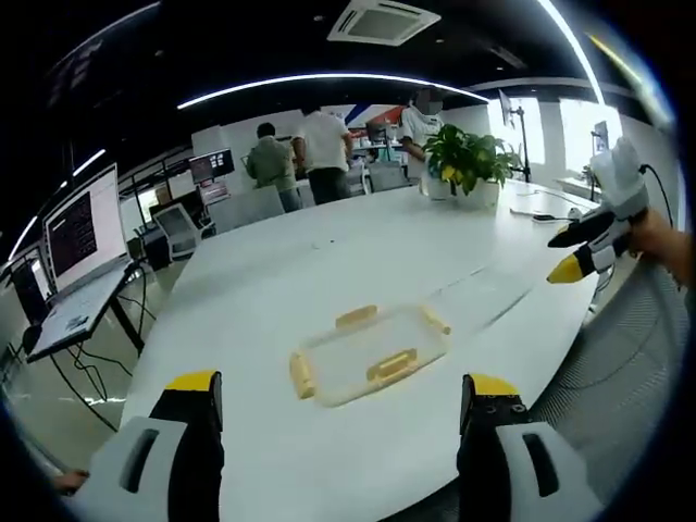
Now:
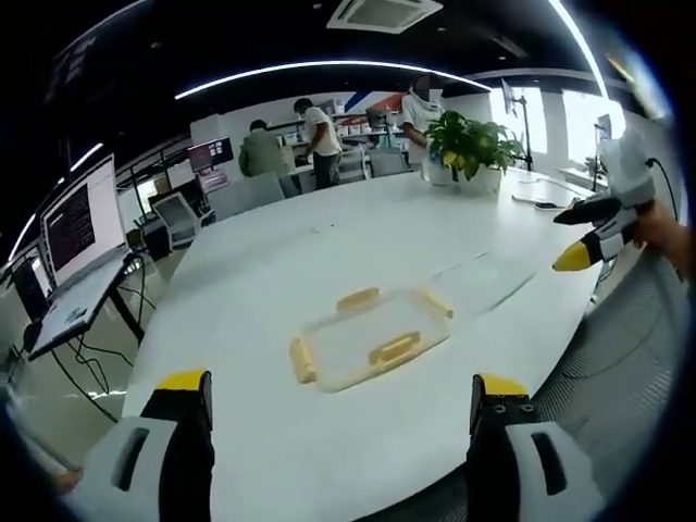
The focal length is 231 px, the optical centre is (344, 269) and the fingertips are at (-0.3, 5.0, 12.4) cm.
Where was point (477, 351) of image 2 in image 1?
[473, 366]
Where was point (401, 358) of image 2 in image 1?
[399, 374]
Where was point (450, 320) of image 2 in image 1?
[447, 336]
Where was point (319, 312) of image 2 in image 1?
[318, 328]
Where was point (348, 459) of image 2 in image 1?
[346, 472]
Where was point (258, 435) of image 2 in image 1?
[258, 447]
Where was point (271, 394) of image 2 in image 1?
[271, 408]
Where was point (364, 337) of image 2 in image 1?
[362, 354]
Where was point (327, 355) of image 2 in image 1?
[326, 371]
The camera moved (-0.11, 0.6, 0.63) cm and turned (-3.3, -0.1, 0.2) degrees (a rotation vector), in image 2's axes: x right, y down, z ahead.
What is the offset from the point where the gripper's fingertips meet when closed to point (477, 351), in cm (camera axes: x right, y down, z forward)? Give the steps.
Same point in image 1: (473, 366)
Lens distortion: too large to triangulate
Estimated depth ≈ 21.9 cm
Right of the camera ≈ 15.2 cm
Down from the camera ≈ 9.4 cm
Offset = (right, down, depth) − fingertips = (15.2, 9.4, 21.9) − (-0.3, 5.0, 12.4) = (15.5, 4.4, 9.5) cm
Between the fingers? no
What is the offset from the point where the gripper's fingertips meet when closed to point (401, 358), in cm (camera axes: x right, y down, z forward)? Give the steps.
Same point in image 1: (399, 374)
Lens distortion: small
Without the rotation = (399, 374) rotated by (3.3, 0.1, -0.2) degrees = (398, 358)
Disparity in x = 398 − 401 = -3 px, too small to triangulate
Estimated depth ≈ 22.8 cm
Right of the camera ≈ 6.1 cm
Down from the camera ≈ 9.5 cm
Offset = (right, down, depth) − fingertips = (6.1, 9.5, 22.8) − (-0.3, 5.0, 12.4) = (6.4, 4.5, 10.4) cm
Between the fingers? no
